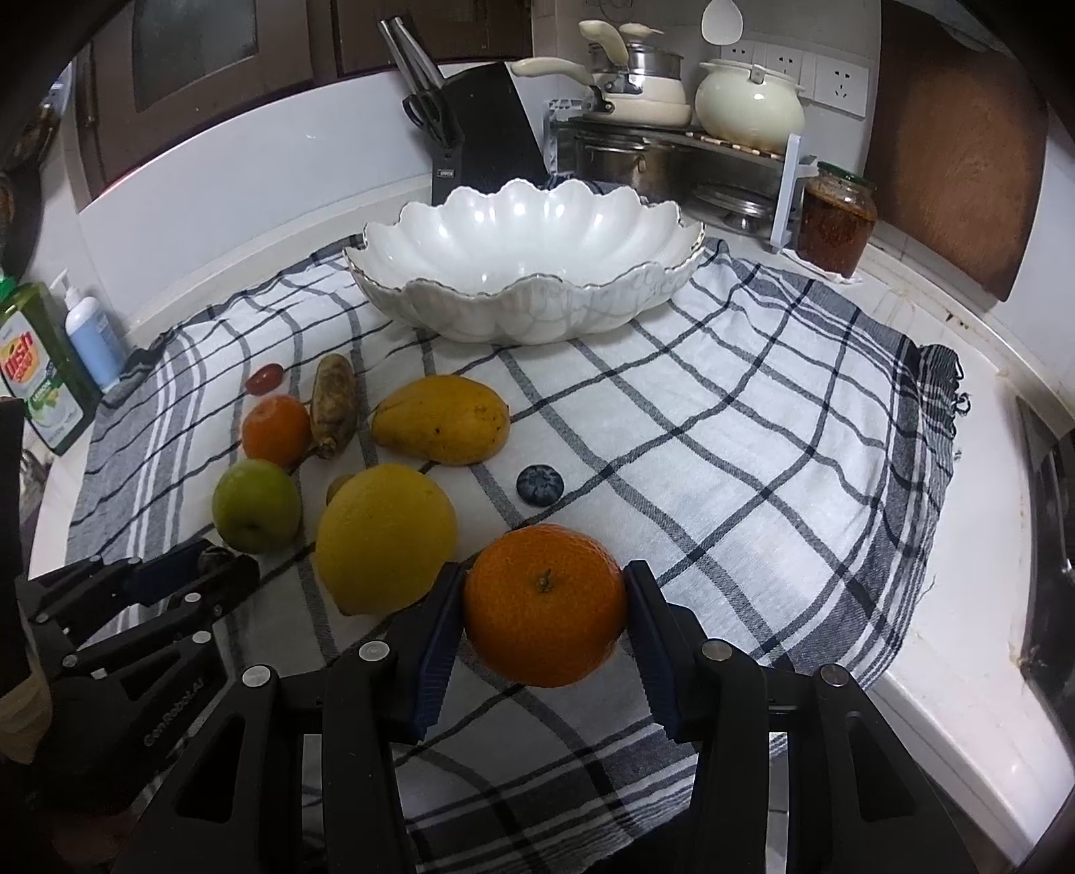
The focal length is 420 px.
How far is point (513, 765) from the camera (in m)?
0.152
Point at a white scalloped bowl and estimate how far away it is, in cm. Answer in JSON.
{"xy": [521, 262], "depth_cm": 37.4}
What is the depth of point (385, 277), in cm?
30.3
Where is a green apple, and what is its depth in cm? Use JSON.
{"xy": [255, 499], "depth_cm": 15.6}
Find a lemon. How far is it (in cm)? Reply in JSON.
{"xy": [386, 532], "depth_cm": 13.8}
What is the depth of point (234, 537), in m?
0.155
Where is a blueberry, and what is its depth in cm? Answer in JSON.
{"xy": [539, 483], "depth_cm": 19.1}
